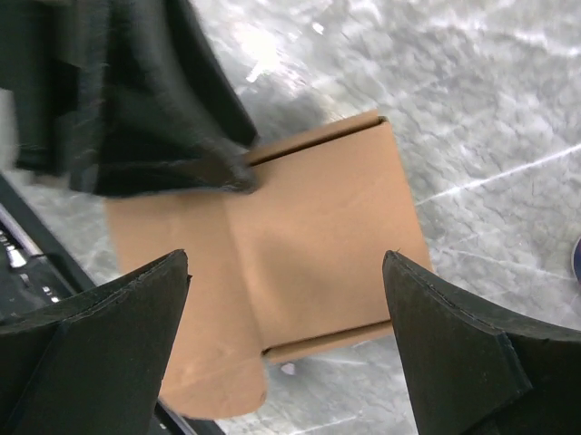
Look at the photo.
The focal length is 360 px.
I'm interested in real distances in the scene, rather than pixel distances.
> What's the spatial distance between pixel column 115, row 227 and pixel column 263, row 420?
17.8 cm
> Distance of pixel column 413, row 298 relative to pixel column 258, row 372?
12.5 cm
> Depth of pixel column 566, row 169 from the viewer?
23.0 cm
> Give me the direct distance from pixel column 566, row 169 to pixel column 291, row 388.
24.0 cm
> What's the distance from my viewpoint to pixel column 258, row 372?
20.1 cm
